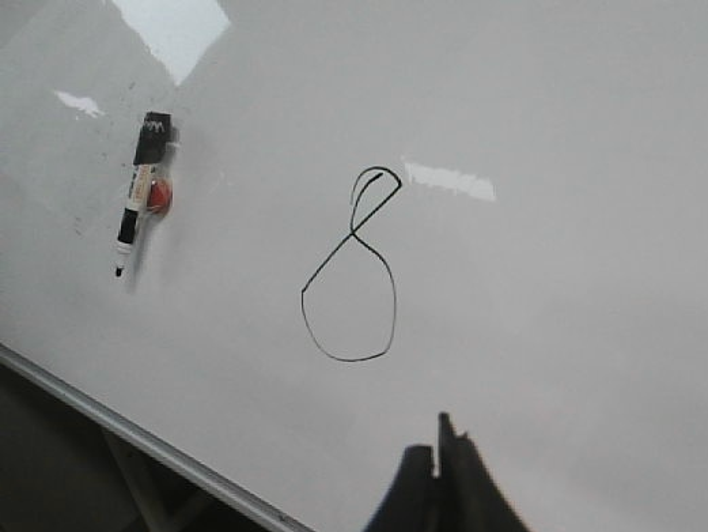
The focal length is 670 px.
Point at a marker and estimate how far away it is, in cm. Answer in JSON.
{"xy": [155, 132], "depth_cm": 54.6}
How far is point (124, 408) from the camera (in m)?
0.600
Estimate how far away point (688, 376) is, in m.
0.343
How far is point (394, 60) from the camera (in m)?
0.442
